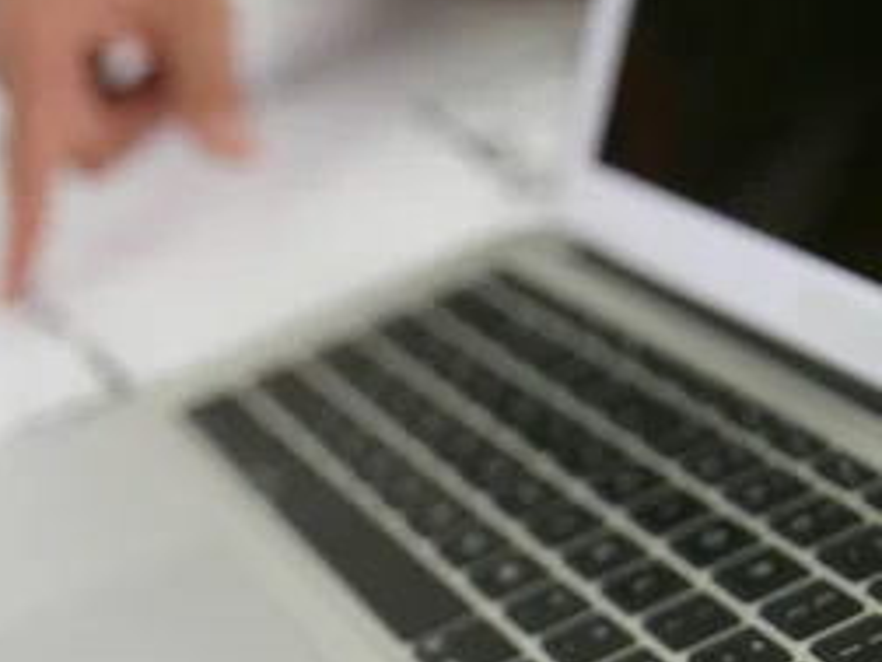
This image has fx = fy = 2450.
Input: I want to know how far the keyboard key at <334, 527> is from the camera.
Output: 51.0 cm.
